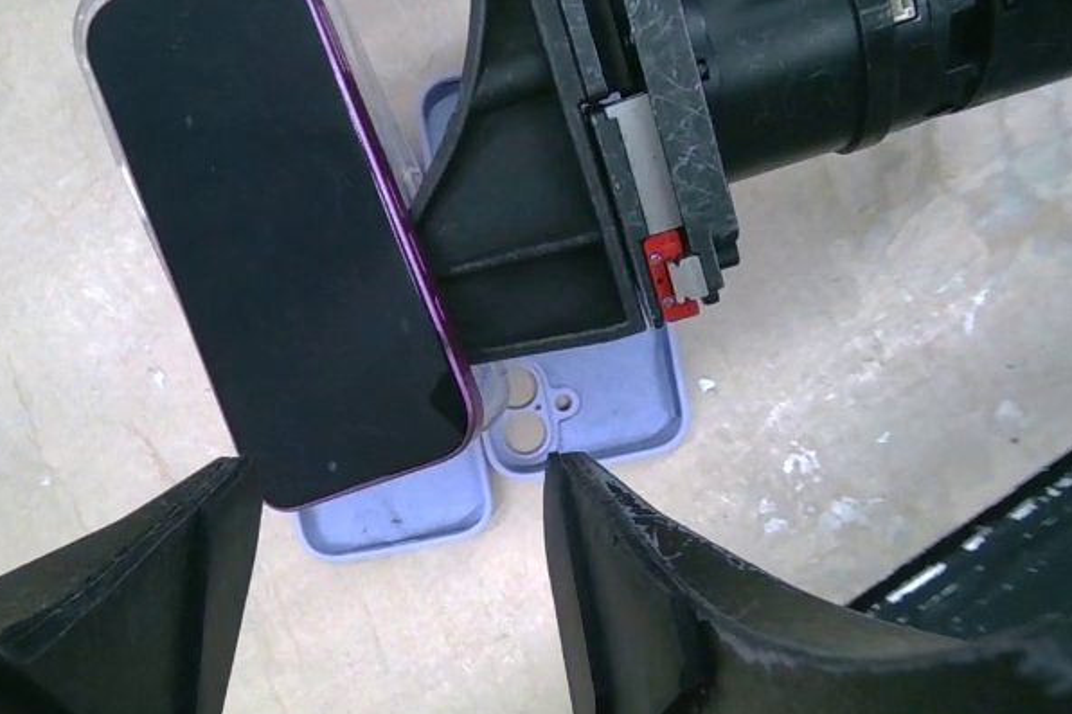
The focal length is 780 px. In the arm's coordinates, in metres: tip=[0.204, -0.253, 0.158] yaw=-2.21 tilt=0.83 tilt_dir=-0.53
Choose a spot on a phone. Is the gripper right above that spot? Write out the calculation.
Phone: at (240, 107)
Going straight down, the gripper lands at: (427, 444)
Offset right in the picture ≈ -0.047 m
Offset up in the picture ≈ 0.081 m
Picture right, in the arm's axes = (cos(yaw), sin(yaw)) = (cos(-2.21), sin(-2.21)) = (-0.597, -0.803)
Picture up, in the arm's axes = (-sin(yaw), cos(yaw)) = (0.803, -0.597)
Move = offset right × picture right + offset up × picture up = -0.047 × (-0.597, -0.803) + 0.081 × (0.803, -0.597) = (0.093, -0.011) m
Target = tip + move = (0.204, -0.253) + (0.093, -0.011) = (0.297, -0.264) m
Length of the move = √(0.093² + (-0.011)²) = 0.094 m
Lined up (within 0.02 m)? 0.094 ≥ 0.02, so no
